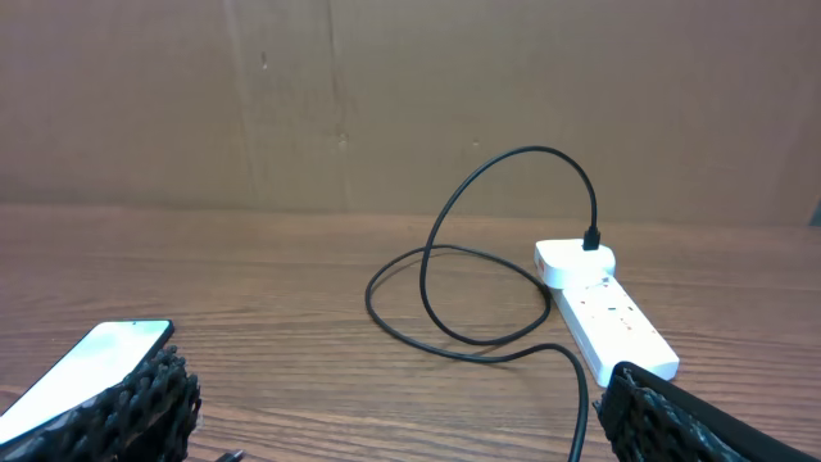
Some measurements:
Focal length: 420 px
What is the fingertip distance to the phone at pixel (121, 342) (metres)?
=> 0.382 meters
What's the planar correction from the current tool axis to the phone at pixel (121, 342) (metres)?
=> left 0.258 meters, down 0.174 meters
